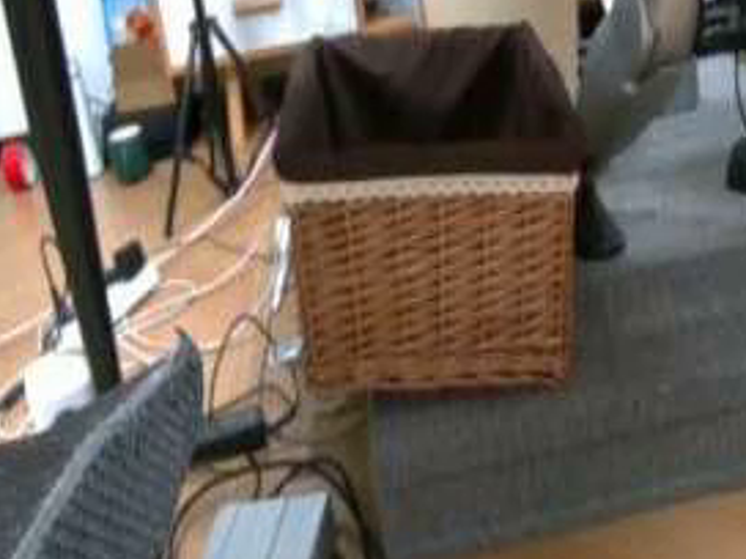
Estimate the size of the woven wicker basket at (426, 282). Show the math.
True span ≈ 28.8 cm
Opposite edges: (300, 282), (571, 282)
Span in the image = 571 - 300 = 271 px
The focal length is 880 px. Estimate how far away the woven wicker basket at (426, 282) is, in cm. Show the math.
Depth = focal length × true span / span in the image = 880 × 28.8 / 271 = 93.5 cm
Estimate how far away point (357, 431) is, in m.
1.195
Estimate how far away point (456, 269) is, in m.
0.933
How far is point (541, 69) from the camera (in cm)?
111.0
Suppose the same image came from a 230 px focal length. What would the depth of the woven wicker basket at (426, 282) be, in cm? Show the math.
Depth = focal length × true span / span in the image = 230 × 28.8 / 271 = 24.4 cm
